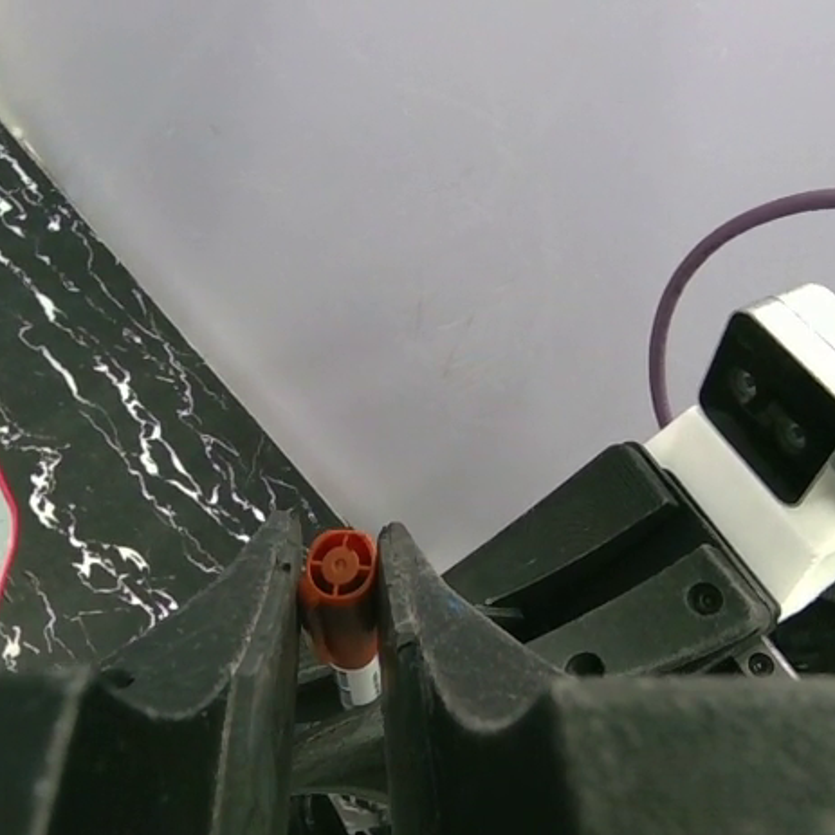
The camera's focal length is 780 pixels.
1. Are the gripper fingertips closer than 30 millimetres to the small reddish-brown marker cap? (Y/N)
Y.
